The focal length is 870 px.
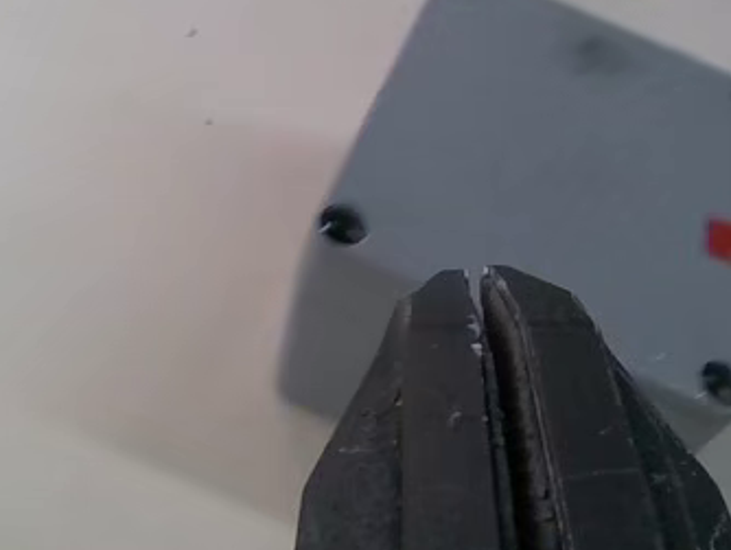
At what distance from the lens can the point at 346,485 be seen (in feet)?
0.214

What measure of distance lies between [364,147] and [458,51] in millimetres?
32

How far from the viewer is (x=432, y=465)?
0.207 ft

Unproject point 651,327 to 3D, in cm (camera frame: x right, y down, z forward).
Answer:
(4.4, 0.8, 13.2)

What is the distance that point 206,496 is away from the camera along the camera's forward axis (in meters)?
0.161

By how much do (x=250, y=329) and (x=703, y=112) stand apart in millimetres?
100

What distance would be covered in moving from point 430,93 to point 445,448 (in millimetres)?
98

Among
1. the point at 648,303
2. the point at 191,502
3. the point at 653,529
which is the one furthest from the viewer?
the point at 191,502

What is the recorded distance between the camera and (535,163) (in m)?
0.147

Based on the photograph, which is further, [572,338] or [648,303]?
[648,303]

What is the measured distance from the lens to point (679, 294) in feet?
0.449

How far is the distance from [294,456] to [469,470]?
0.359ft

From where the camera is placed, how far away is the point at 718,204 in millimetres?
150

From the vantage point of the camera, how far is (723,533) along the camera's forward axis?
6.2 cm

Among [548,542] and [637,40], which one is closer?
[548,542]

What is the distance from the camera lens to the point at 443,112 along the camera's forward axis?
14.9cm

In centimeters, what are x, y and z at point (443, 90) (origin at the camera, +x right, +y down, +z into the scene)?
(1.4, -3.3, 15.2)

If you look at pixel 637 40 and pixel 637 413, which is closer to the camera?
pixel 637 413

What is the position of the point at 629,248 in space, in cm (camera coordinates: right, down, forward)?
(4.3, -0.4, 14.0)

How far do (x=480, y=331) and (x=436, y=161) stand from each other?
0.070 m

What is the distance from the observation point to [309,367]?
160 millimetres

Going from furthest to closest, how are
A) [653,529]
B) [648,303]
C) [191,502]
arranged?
[191,502] > [648,303] > [653,529]

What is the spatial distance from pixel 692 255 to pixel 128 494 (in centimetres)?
10.8
